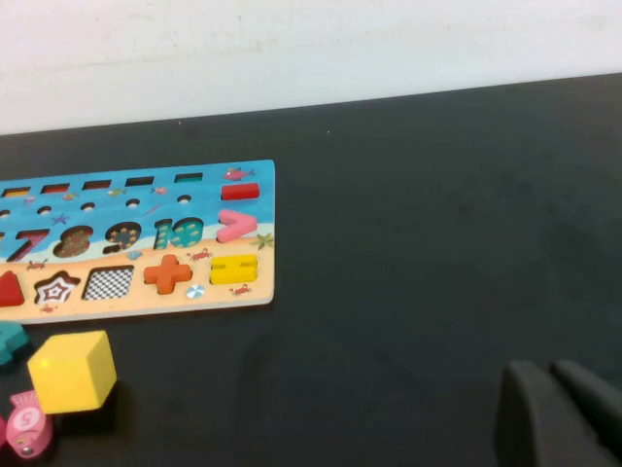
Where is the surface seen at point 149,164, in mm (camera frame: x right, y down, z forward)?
(-87, -43, 332)

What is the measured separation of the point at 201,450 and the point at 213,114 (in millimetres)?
244

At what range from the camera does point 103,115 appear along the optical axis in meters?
0.379

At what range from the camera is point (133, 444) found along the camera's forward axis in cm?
19.8

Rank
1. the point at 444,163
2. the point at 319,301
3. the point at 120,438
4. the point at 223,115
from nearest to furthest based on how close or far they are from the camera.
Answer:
the point at 120,438, the point at 319,301, the point at 444,163, the point at 223,115

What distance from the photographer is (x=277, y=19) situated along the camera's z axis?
0.352 metres

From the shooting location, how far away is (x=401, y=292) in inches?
9.62

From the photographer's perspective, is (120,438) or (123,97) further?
(123,97)

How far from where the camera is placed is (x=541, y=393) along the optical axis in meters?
0.097

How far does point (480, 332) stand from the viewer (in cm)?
22.6

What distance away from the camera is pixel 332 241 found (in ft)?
0.893

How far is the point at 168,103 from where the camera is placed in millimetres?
379

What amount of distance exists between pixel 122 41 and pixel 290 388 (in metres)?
0.243

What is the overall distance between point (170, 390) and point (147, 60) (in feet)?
0.737

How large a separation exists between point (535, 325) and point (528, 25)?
0.229 m

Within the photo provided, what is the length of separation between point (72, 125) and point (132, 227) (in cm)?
12.9

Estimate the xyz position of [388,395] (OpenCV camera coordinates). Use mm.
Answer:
(30, 54, 206)

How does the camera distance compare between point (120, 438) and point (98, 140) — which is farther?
point (98, 140)

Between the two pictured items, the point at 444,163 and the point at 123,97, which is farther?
the point at 123,97

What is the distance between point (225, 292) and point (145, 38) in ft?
0.606

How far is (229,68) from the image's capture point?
0.368 metres

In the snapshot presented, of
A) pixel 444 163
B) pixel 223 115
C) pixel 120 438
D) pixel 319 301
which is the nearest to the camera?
pixel 120 438

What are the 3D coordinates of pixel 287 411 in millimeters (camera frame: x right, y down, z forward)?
(-6, 59, 204)
